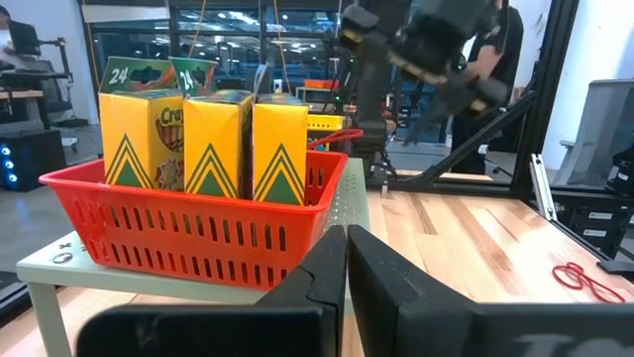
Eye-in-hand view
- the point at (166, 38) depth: 477.3 cm
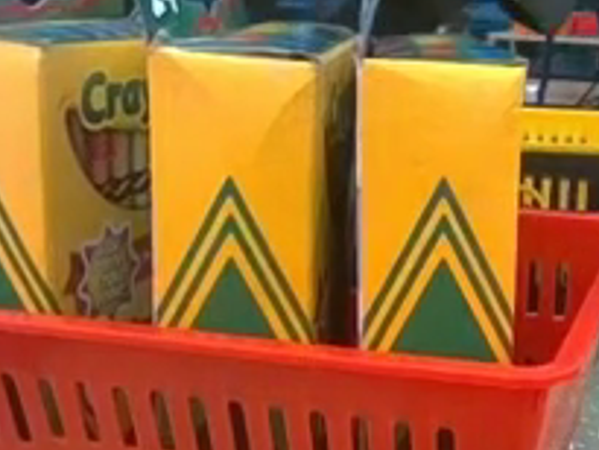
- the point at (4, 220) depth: 19.0 cm
